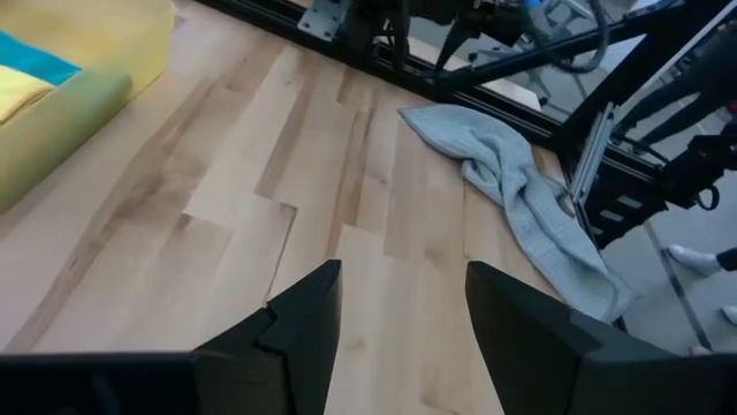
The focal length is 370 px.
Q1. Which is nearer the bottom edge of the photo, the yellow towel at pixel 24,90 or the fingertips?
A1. the fingertips

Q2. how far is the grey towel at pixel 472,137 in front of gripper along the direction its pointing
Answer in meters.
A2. 0.376 meters

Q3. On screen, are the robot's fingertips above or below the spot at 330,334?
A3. above

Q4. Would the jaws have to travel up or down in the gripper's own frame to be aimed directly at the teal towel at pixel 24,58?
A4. up

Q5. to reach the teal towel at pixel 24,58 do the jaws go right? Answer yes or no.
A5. no

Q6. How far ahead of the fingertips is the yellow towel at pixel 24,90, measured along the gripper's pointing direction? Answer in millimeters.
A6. 178 millimeters

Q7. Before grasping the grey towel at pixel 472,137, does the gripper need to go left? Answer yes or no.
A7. no

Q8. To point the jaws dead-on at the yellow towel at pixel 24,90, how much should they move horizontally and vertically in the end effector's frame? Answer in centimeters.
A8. 25.7 centimeters left; 4.6 centimeters up

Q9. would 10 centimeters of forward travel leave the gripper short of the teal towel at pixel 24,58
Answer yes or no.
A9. yes

